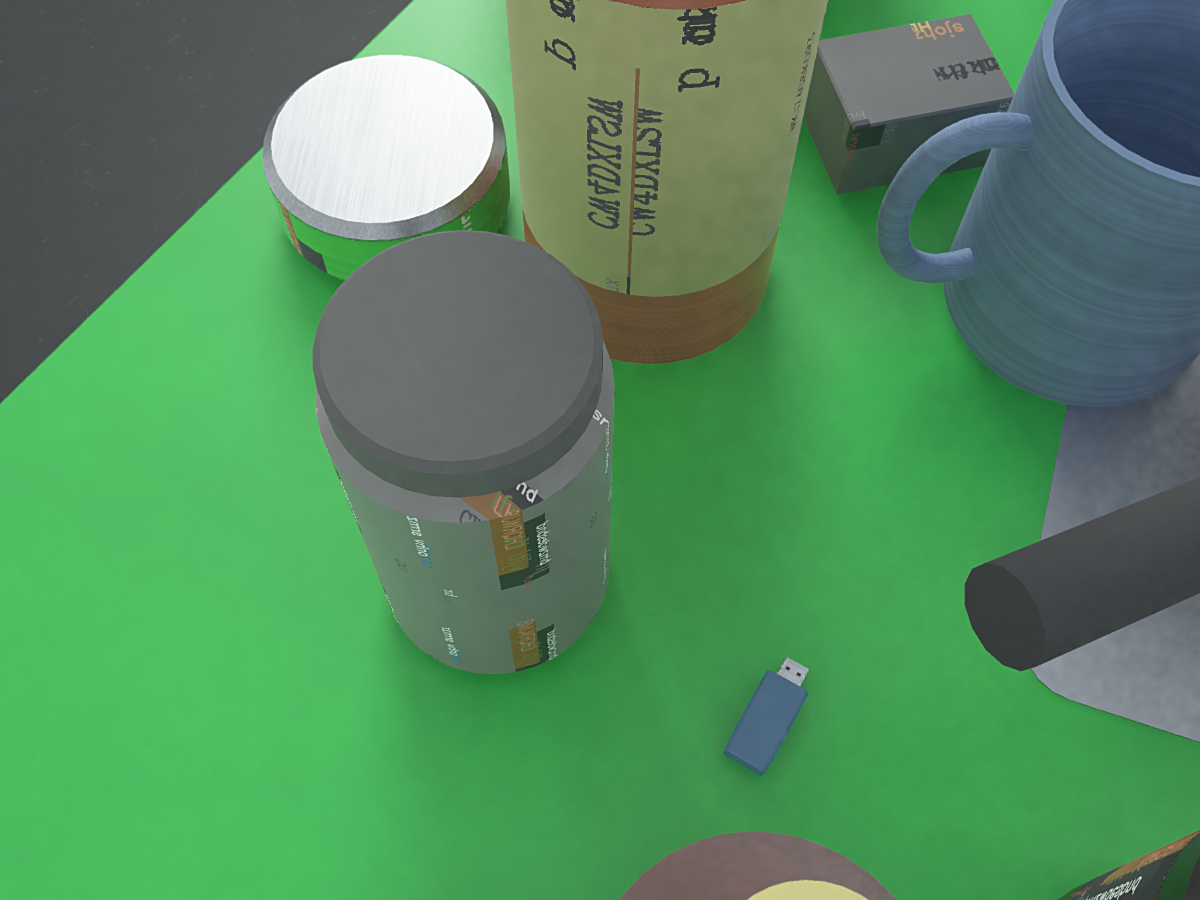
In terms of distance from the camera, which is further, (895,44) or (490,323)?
(895,44)

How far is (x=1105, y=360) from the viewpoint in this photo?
39.1 cm

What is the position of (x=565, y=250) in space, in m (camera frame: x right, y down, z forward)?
(-0.011, -0.063, 0.384)

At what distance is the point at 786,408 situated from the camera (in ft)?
1.36

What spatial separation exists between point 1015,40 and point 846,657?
0.28 metres

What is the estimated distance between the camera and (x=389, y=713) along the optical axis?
36.5 cm

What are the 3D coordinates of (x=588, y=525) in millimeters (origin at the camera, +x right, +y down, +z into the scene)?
(-3, 19, 308)

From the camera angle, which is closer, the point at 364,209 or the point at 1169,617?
the point at 1169,617

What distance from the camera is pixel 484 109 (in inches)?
17.01

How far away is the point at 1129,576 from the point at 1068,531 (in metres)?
0.01

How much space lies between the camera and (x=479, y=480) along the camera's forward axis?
26.0 cm

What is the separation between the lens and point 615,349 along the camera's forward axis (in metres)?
0.42

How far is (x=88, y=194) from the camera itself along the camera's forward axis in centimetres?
144.0

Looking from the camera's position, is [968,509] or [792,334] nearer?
[968,509]

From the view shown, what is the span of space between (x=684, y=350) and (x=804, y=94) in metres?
0.10

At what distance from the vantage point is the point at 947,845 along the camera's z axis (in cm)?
34.7

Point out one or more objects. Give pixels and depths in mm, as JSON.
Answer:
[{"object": "box", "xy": [899, 96], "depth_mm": 435}, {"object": "can", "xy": [384, 159], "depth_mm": 421}]

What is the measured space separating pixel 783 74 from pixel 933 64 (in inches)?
5.78
